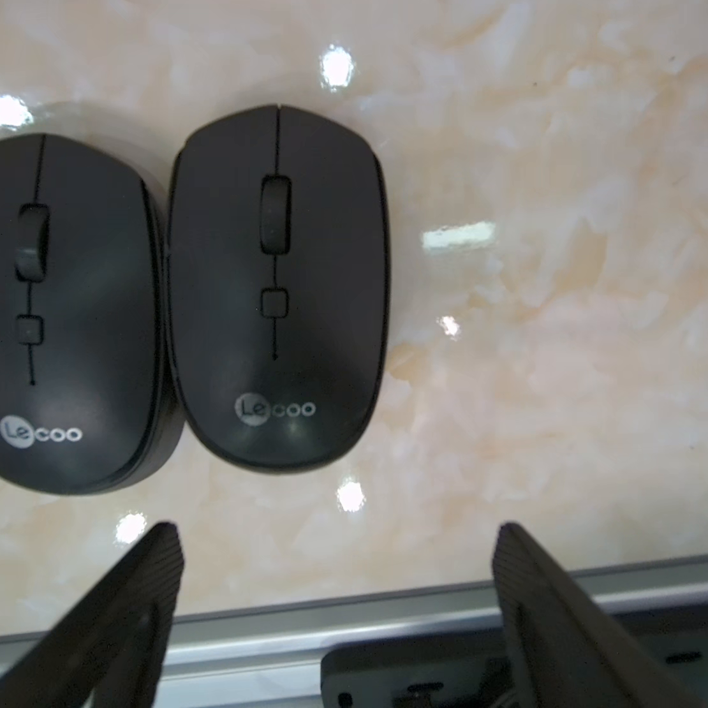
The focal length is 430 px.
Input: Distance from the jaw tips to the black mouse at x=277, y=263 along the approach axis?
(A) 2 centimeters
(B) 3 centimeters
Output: B
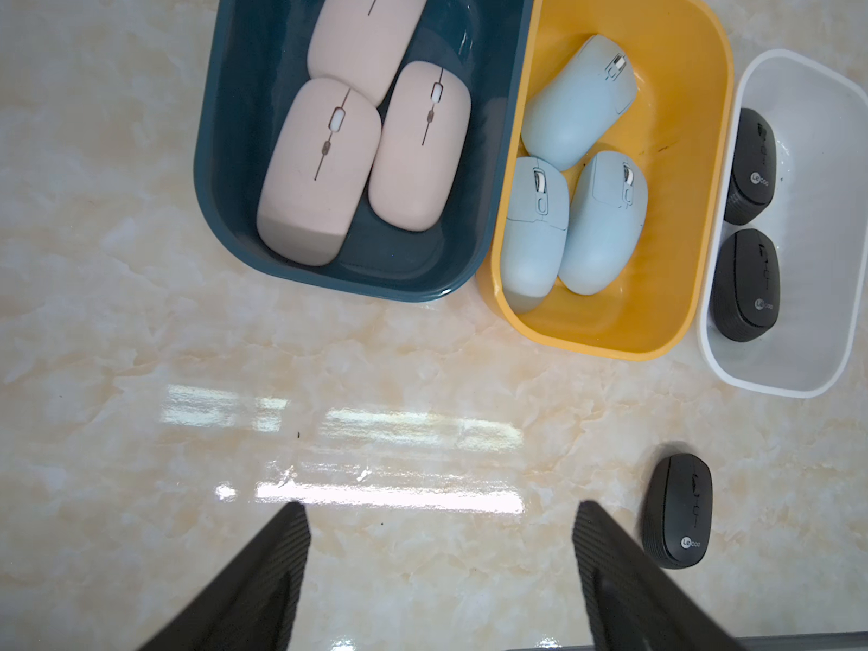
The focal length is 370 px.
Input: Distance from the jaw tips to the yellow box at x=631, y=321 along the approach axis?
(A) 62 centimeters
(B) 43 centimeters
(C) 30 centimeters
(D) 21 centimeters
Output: D
